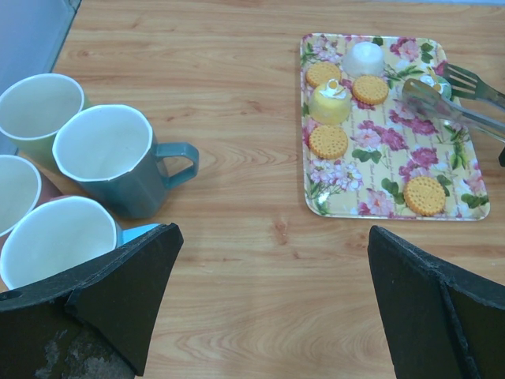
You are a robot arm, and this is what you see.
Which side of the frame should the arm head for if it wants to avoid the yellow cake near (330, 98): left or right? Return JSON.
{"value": "left"}

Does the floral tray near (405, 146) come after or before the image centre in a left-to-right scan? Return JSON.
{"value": "after"}

